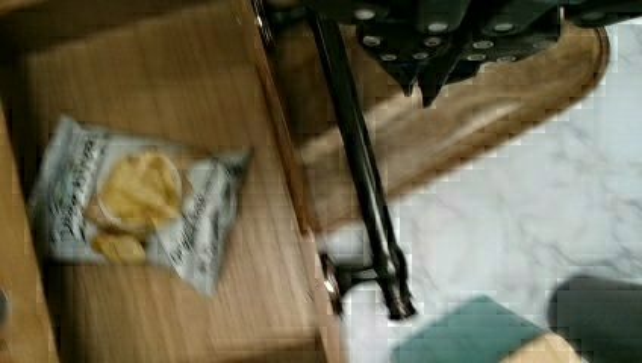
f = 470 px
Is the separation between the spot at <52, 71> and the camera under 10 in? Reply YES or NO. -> NO
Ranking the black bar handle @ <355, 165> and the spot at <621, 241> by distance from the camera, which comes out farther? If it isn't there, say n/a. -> The spot at <621, 241>
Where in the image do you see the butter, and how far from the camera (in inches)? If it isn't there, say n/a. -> n/a
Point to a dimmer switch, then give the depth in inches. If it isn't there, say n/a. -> n/a
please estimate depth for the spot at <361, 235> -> 17.7 in
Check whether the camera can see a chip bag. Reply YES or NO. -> YES
